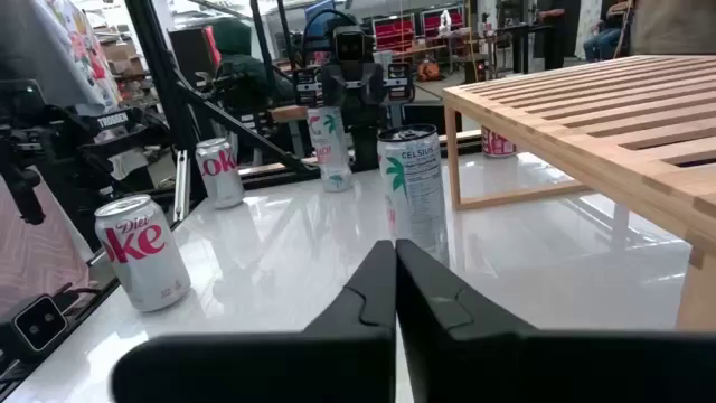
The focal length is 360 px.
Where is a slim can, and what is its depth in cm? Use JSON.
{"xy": [324, 116], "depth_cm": 61.0}
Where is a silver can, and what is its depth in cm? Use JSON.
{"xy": [408, 143], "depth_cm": 31.2}
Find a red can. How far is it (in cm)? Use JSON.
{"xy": [498, 147], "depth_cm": 70.5}
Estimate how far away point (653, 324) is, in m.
0.281
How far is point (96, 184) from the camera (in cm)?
79.1
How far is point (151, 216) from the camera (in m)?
0.386
